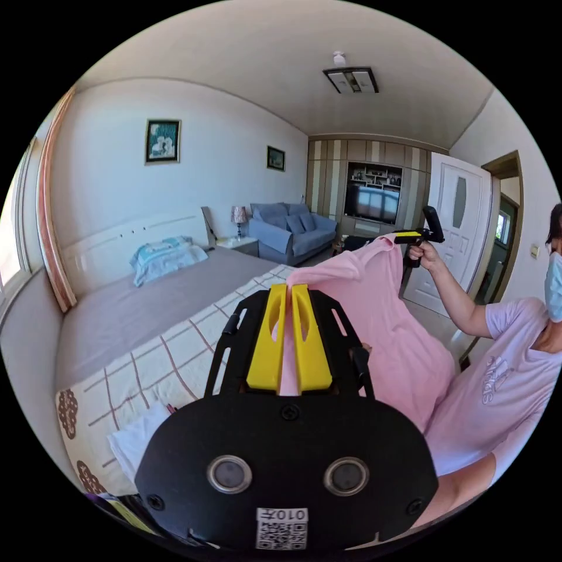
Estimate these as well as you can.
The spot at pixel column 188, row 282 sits 1.44 metres from the camera.
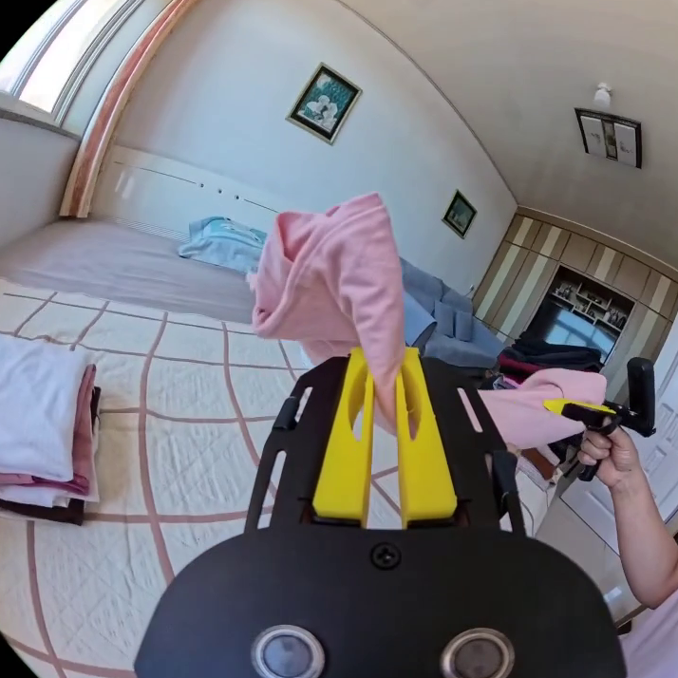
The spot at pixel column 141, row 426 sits 0.44 metres from the camera.
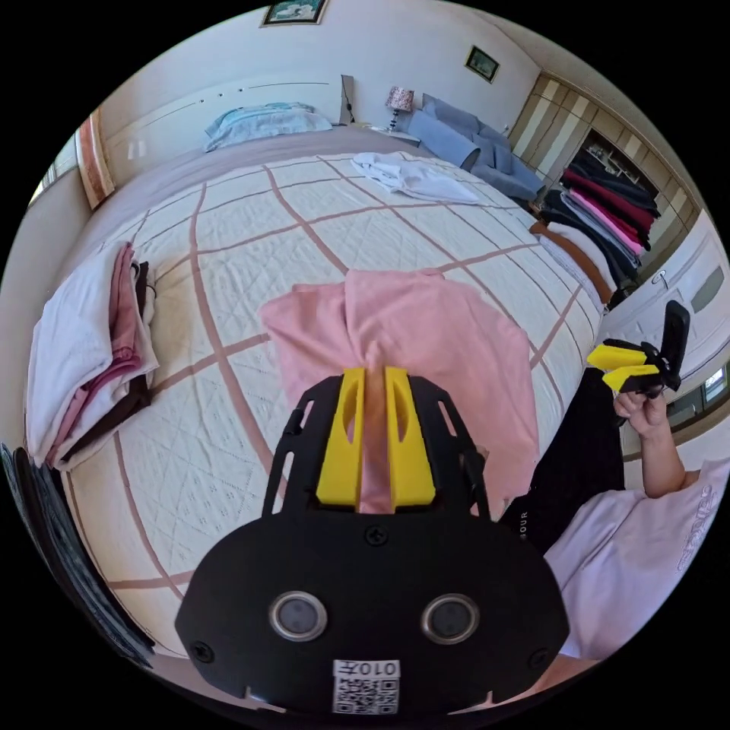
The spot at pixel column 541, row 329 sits 0.36 metres from the camera.
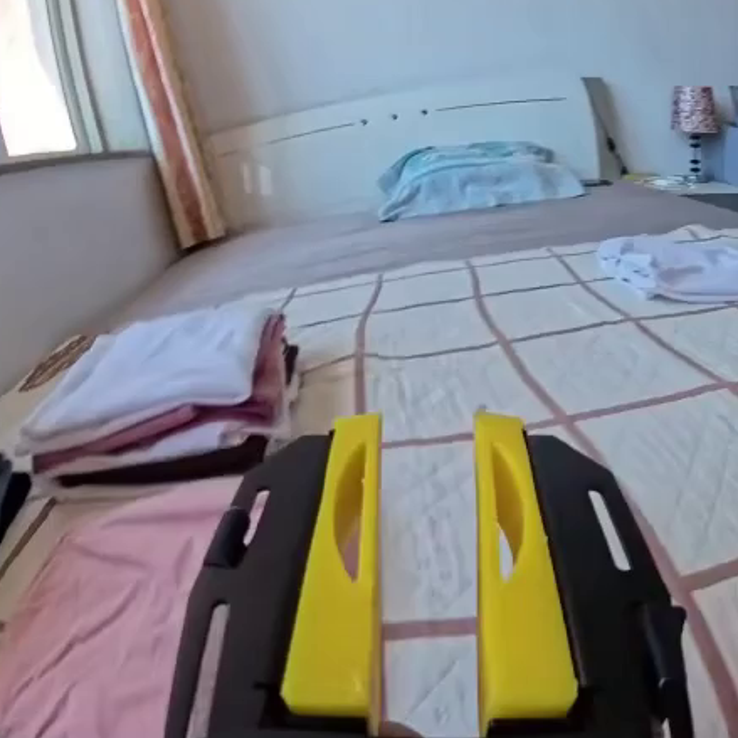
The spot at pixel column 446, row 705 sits 0.24 metres from the camera.
